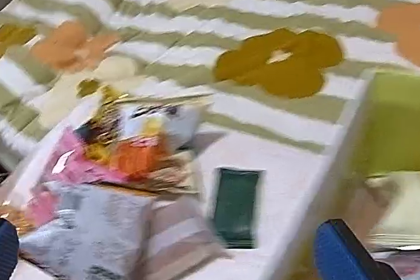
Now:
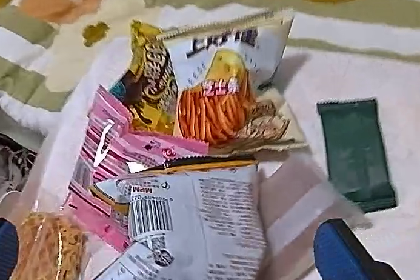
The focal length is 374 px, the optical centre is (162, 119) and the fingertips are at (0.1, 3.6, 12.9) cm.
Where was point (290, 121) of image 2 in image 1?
[190, 174]
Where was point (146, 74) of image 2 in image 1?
[103, 124]
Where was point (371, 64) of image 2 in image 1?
[273, 147]
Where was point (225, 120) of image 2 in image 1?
[141, 164]
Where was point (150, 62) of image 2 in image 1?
[107, 116]
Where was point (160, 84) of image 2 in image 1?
[111, 134]
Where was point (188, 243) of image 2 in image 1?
[88, 223]
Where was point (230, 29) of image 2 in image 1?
[165, 103]
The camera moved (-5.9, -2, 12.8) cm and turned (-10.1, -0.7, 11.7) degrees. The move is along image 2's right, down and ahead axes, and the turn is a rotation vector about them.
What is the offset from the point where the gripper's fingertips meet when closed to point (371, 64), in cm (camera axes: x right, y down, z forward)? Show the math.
In image 1: (273, 147)
Lens distortion: too large to triangulate
Depth ≈ 29.2 cm
Right of the camera ≈ 18.6 cm
Down from the camera ≈ -4.9 cm
From the fingertips = (right, down, depth) − fingertips = (18.6, -4.9, 29.2) − (0.1, 3.6, 12.9) = (18.5, -8.5, 16.3) cm
Between the fingers? no
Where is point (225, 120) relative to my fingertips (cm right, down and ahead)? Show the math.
In image 1: (141, 164)
Lens distortion: small
Corrected for the turn = (141, 164) rotated by (10.1, 0.7, -11.7) degrees = (148, 101)
Shift in x = 148 − 225 = -77 px
Pixels from centre = 148 − 162 = -14 px
Depth = (focal length × move right − pixels from centre × move ahead) ÷ shift = (374 × (-5.9) − (-14) × 12.8) ÷ (-77) = (-2206.6 − (-179.2)) ÷ (-77) = -2027.4 ÷ (-77) = 26.3 cm
Right of the camera = (x − centre x) × depth ÷ focal length = (225 − 162) × 26.3 ÷ 374 = 4.4 cm
Down from the camera = (y − centre y) × depth ÷ focal length = (120 − 119) × 26.3 ÷ 374 = 0.1 cm
From the fingertips = (right, down, depth) − fingertips = (4.4, 0.1, 26.3) − (0.1, 3.6, 12.9) = (4.3, -3.5, 13.4) cm
Between the fingers? no
